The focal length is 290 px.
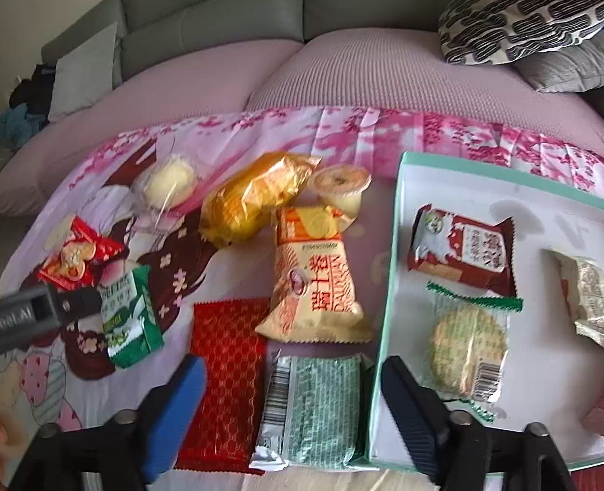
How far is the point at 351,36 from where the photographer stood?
59.5 cm

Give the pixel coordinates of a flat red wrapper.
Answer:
[225,378]

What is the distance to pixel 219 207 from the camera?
207 mm

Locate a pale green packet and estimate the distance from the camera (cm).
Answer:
(313, 411), 12.8 cm

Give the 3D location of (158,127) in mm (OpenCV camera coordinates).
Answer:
(-239, -208, 428)

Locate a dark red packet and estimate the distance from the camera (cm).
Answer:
[463,245], 17.1 cm

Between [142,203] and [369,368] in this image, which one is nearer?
[369,368]

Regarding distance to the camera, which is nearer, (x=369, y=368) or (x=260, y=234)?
(x=369, y=368)

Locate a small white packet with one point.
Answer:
[587, 297]

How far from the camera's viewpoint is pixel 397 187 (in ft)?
0.68

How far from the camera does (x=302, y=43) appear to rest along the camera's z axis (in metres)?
0.78

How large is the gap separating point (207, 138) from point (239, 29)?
2.298ft

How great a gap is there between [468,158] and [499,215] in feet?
0.27

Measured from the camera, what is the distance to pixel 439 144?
0.28m

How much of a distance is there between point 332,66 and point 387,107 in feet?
0.55

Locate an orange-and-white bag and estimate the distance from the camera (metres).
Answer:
[316,281], 0.161 metres

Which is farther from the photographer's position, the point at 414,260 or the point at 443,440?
the point at 414,260

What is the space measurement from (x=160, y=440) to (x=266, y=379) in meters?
0.11

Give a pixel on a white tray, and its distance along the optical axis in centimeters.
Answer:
(523,200), 21.5 centimeters

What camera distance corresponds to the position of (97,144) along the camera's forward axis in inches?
21.23

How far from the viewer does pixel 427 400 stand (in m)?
0.07

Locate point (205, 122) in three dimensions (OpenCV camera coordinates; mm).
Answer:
(-139, -184, 391)

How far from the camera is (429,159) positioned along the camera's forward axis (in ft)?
0.74
